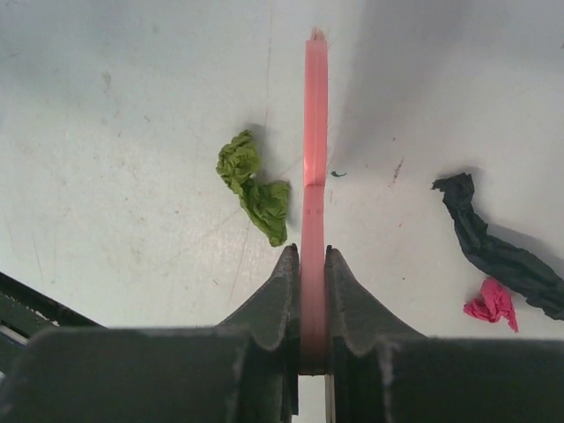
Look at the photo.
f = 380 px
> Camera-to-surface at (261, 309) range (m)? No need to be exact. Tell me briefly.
0.09 metres, roughly.
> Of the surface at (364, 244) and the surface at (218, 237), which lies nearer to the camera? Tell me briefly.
The surface at (364, 244) is nearer the lens.
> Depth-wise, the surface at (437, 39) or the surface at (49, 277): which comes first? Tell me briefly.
The surface at (437, 39).
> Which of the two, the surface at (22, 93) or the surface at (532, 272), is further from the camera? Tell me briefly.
Probably the surface at (22, 93).
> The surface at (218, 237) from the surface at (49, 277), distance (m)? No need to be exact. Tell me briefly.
Around 0.24 metres.
